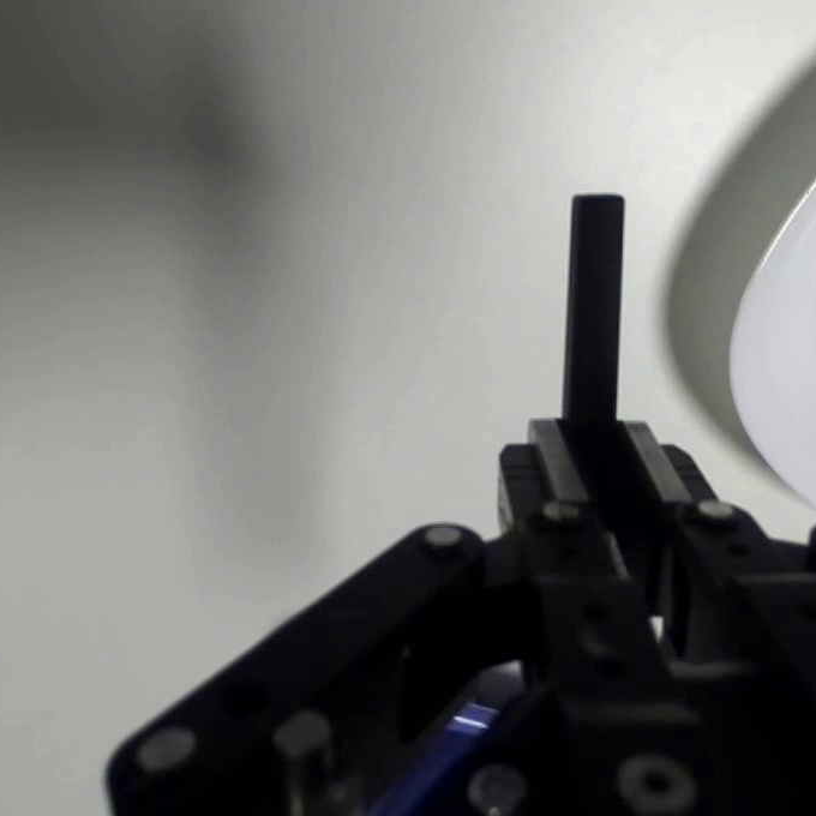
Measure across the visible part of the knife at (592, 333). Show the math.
True span ≈ 4.7 cm
Edge pixels: (588, 429), (599, 194)
Span in the image = sqrt((599 - 588)^2 + (429 - 194)^2) = 235 px
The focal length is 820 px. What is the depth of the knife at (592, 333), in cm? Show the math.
Distance = focal length * true span / span in the image = 820 * 4.7 / 235 = 16.4 cm
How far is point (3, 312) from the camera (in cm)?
31.4
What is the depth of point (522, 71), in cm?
29.2
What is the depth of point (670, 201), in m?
0.315
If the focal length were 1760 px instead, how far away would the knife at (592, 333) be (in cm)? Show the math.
Distance = focal length * true span / span in the image = 1760 * 4.7 / 235 = 35.2 cm
